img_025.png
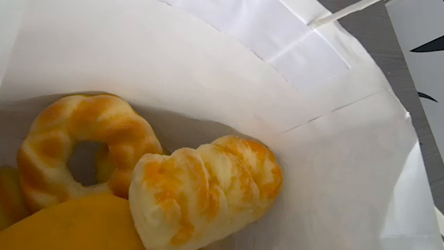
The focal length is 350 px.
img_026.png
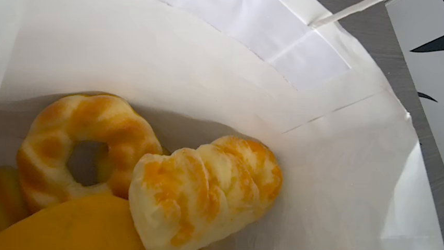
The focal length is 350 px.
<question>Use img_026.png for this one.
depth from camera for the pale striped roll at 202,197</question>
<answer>21.0 cm</answer>
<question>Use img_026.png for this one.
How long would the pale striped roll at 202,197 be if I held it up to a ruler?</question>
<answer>10.4 cm</answer>
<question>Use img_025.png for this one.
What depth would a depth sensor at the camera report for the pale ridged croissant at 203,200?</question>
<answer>21.1 cm</answer>
